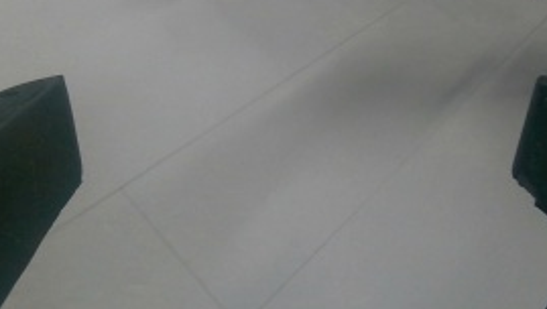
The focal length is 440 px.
Operator: Camera-to-pixel (x=423, y=80) range (cm)?
Robot: ~32.3 cm
Operator: Report the depth difference of pixel (x=285, y=131) with respect to pixel (x=33, y=135). [cm]
Robot: ~19.9 cm
Operator: Say how much deeper pixel (x=515, y=21) sits than pixel (x=165, y=47). [cm]
Robot: ~10.6 cm
Operator: In this picture, how far from the camera is pixel (x=35, y=188) (cm)?
Robot: ~7.4 cm
Operator: Taking depth into account, what's the distance between pixel (x=423, y=80) and pixel (x=269, y=236) (cm)?
Robot: ~17.4 cm
Operator: What's the depth of pixel (x=269, y=236) in this frame (cm)?
Robot: ~23.4 cm
Operator: Could you work out the distance between pixel (x=33, y=135) and pixel (x=35, y=188) (cm)?
Robot: ~0.9 cm
